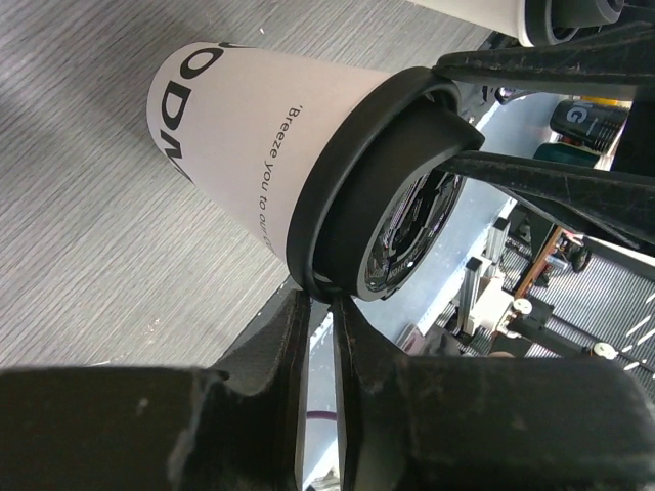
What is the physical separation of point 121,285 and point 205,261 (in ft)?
0.172

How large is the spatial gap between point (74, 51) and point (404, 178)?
13.1cm

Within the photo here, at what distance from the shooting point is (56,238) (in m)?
0.173

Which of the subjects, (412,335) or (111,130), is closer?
(111,130)

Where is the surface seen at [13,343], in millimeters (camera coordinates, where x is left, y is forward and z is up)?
(142, 180, -43)

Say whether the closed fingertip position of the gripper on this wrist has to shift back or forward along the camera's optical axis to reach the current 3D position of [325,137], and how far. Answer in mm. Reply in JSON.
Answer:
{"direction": "back", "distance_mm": 40}

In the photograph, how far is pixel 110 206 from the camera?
0.604 feet

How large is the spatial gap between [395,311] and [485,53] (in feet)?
1.706

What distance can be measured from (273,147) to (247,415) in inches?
3.46

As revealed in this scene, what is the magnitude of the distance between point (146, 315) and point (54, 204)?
0.296 ft

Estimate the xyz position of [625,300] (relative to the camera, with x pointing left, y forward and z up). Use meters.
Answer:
(-2.366, 3.161, -0.418)

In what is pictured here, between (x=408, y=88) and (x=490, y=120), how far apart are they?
47.8cm

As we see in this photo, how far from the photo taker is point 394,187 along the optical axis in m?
0.108

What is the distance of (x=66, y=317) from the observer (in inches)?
7.63

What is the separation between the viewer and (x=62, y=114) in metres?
0.152

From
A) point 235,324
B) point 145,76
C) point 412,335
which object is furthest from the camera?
point 412,335

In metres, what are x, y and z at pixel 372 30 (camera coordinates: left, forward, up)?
(-0.029, 0.267, 0.145)

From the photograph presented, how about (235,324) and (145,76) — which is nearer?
(145,76)

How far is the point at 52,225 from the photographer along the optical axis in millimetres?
168

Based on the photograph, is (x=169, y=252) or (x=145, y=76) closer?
(x=145, y=76)

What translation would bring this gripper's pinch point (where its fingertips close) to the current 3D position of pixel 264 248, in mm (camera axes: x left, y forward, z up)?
(43, 141, 18)

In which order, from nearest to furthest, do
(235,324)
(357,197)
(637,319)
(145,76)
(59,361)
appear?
1. (357,197)
2. (145,76)
3. (59,361)
4. (235,324)
5. (637,319)

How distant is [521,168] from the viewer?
110 millimetres

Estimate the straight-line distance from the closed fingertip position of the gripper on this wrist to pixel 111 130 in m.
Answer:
0.113

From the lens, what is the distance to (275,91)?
125 mm

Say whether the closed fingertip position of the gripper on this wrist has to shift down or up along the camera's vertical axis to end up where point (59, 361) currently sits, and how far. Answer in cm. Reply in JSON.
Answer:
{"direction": "down", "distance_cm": 4.0}

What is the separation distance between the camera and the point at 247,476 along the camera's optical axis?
47 mm
